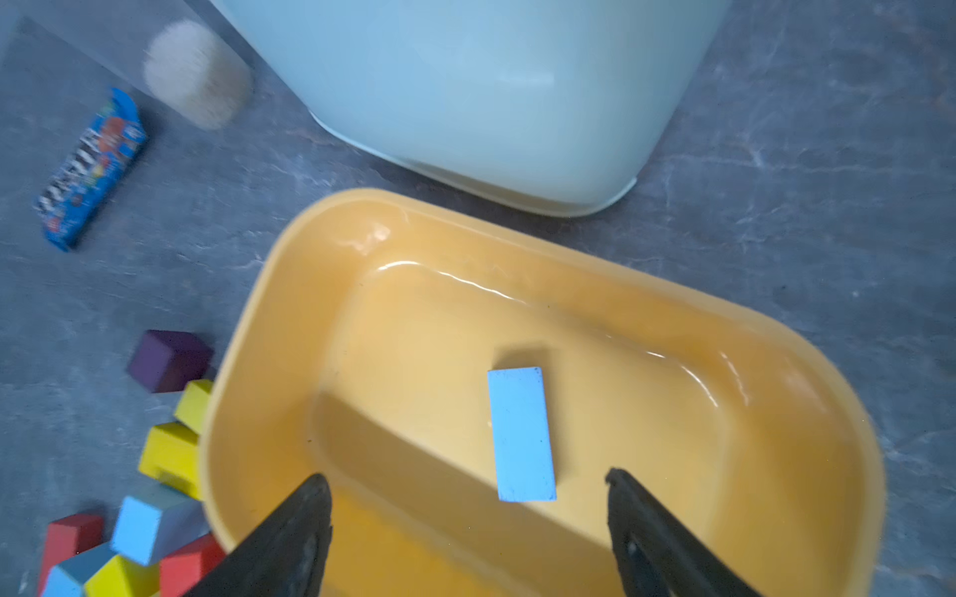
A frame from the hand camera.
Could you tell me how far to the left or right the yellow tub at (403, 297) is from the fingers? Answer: left by 42 millimetres
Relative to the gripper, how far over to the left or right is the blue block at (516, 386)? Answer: right by 24 millimetres
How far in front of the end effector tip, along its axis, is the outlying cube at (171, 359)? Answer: 110 millimetres
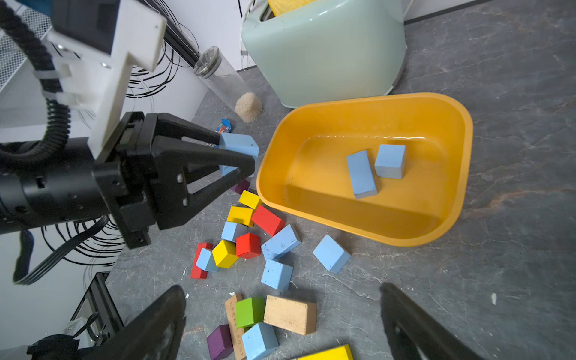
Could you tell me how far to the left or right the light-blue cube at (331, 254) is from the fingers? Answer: right by 58 millimetres
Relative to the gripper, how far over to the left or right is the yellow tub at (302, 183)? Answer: right by 33 millimetres
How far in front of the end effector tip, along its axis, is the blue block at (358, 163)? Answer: 203 millimetres
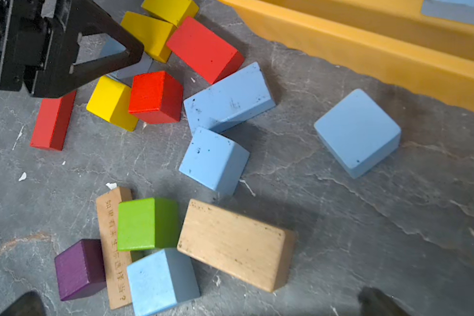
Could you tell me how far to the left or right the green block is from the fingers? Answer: left by 35 millimetres
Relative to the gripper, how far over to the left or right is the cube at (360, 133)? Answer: right by 79 millimetres
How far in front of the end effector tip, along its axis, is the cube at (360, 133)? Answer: 81 millimetres
